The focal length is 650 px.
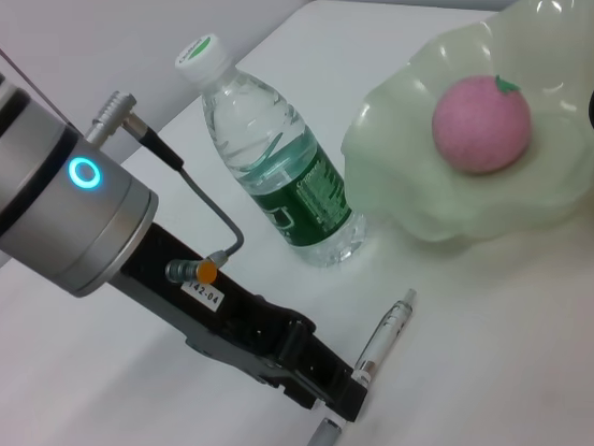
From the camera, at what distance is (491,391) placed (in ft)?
1.10

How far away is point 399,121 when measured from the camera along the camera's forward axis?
48.6cm

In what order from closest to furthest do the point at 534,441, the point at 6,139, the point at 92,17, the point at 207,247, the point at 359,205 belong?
1. the point at 6,139
2. the point at 534,441
3. the point at 359,205
4. the point at 207,247
5. the point at 92,17

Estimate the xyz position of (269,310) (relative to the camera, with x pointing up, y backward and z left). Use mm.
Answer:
(-41, -305, 13)

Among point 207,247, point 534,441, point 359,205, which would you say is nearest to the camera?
point 534,441

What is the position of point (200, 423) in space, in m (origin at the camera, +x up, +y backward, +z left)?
(-0.132, -0.434, 0.063)

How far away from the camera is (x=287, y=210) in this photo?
0.43 m

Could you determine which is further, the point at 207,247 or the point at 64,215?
the point at 207,247

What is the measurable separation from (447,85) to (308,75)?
10.05 inches

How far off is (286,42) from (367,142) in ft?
1.31

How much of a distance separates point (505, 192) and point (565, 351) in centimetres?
12.7

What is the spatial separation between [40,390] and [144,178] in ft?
0.92

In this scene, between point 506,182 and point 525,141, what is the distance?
2.9 centimetres

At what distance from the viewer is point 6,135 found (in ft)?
0.80

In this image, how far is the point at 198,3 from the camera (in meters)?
0.83

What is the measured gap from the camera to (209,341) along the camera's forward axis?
12.07 inches

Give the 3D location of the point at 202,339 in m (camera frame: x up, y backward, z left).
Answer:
(-0.055, -0.309, 0.045)

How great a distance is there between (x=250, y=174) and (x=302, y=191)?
35 millimetres

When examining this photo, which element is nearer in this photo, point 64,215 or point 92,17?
point 64,215

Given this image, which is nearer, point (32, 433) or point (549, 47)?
point (549, 47)

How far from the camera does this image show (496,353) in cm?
35.0

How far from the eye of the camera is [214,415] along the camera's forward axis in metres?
0.43

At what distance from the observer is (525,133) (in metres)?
0.42
